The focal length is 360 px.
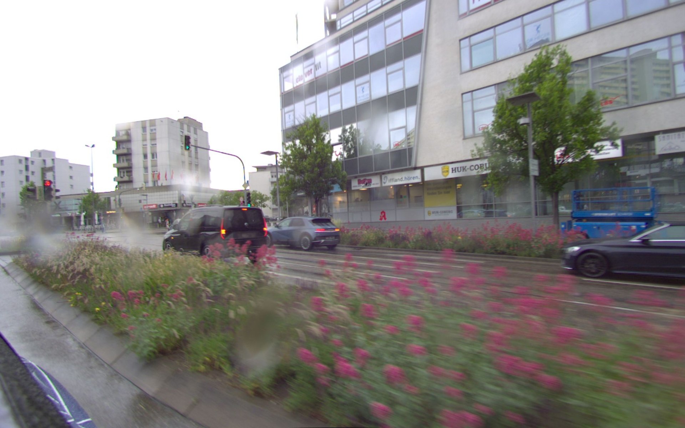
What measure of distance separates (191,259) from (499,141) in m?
15.0

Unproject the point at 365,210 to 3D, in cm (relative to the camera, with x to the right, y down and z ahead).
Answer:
(252, -23, 3174)

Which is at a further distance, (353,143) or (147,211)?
(147,211)

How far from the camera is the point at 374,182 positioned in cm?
2887

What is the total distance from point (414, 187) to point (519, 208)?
10763 mm

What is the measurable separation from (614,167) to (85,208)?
84581 mm

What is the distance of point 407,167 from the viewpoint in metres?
26.4

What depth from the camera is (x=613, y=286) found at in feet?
27.6

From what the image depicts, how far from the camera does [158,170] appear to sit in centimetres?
7897

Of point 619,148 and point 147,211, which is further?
point 147,211

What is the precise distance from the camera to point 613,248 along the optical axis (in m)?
8.50

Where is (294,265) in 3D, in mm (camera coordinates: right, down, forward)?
(-1230, 1504, 10340)

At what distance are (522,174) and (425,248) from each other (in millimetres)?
8444

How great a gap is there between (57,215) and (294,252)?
87.3m

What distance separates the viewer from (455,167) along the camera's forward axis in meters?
24.2

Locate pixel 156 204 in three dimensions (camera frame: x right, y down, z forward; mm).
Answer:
(-35403, -1628, 69516)

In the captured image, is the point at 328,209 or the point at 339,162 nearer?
the point at 339,162

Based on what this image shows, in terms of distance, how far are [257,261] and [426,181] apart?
18931 millimetres

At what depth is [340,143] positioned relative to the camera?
31128 mm

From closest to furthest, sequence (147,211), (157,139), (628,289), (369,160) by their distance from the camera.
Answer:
(628,289) < (369,160) < (147,211) < (157,139)

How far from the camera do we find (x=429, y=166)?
83.5ft

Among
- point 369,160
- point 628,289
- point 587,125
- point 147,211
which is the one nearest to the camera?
point 628,289

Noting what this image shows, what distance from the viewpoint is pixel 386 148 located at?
27861mm
